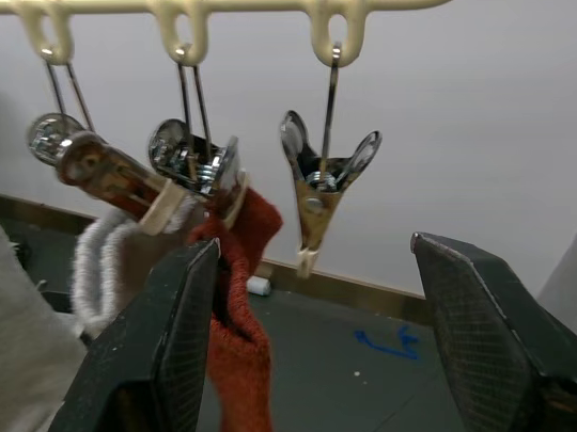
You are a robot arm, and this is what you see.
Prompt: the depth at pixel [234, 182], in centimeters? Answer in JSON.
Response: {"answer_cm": 18.1}

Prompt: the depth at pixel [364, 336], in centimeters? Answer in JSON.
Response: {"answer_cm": 105.0}

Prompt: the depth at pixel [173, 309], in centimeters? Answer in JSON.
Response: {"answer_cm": 7.1}

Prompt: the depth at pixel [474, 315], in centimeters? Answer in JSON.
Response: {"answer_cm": 7.7}

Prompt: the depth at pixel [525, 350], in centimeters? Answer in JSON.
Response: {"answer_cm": 6.4}

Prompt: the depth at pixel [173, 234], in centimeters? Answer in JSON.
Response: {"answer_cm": 17.7}

